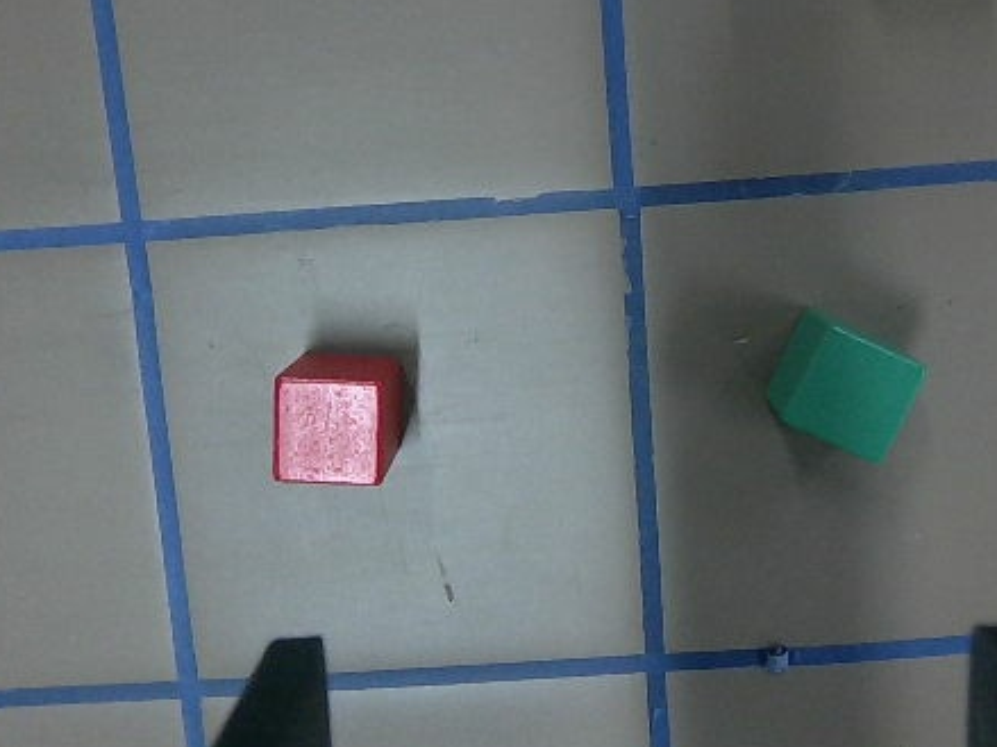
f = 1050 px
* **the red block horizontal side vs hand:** Left.
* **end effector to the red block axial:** 0.308 meters.
